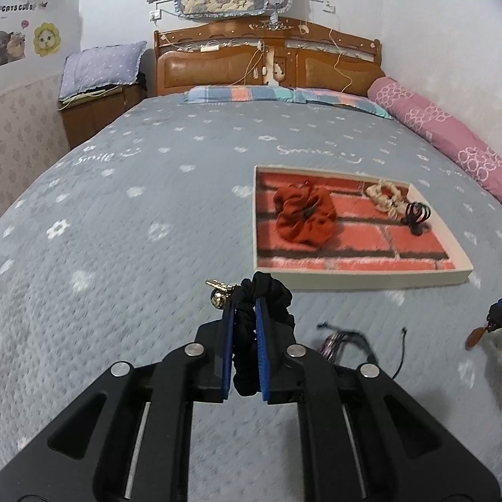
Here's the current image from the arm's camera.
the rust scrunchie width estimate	3.2in.
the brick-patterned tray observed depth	11.8in.
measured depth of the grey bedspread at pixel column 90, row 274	10.3in.
